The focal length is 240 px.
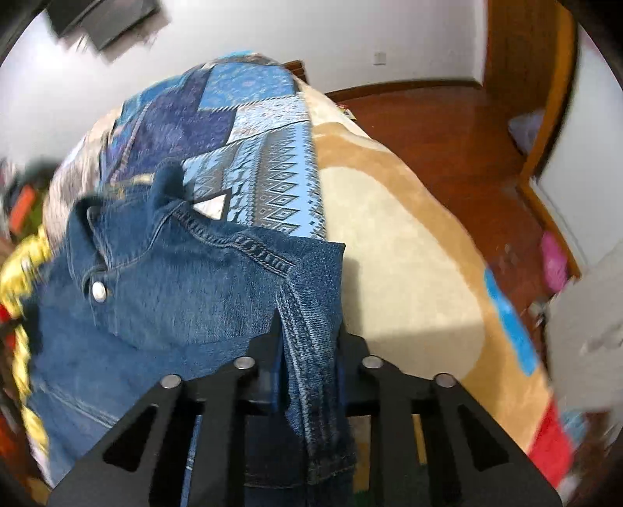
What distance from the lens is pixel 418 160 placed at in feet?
2.953

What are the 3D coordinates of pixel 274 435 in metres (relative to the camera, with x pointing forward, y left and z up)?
(0.082, 0.012, -0.076)

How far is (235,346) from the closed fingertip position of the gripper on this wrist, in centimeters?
4.4

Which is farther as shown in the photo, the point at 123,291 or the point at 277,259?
the point at 123,291

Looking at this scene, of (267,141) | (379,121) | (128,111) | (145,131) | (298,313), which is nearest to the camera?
(298,313)

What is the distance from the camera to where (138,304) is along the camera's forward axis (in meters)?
0.162

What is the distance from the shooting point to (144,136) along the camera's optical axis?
0.328 m

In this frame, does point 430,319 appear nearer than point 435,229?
Yes

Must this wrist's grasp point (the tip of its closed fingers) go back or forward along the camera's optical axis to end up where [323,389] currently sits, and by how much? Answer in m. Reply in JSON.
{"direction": "back", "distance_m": 0.046}

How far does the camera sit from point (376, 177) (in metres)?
0.183

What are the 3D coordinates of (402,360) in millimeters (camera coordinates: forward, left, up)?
(112, -52, -54)

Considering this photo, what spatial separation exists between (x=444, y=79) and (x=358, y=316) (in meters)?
1.932

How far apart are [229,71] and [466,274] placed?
23.63 inches

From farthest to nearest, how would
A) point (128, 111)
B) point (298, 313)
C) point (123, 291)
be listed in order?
1. point (128, 111)
2. point (123, 291)
3. point (298, 313)

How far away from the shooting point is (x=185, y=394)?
0.062 meters

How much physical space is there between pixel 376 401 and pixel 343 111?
1.402 meters

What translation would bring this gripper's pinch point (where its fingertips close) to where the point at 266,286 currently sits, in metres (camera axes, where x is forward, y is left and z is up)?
(0.011, 0.023, 0.020)

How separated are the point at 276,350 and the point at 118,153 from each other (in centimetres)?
52.2

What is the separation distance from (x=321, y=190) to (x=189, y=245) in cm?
11.0

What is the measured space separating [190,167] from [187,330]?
0.243m

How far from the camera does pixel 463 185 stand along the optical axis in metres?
0.791

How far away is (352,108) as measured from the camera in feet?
3.902

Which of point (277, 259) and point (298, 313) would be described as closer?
point (298, 313)

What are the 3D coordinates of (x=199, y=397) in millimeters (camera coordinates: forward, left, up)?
(62, 33, -45)

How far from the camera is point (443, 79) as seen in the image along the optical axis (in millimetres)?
1147

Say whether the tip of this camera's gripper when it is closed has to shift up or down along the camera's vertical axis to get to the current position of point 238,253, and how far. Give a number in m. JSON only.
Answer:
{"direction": "up", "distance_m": 0.039}

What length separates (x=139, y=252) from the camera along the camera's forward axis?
17.9cm
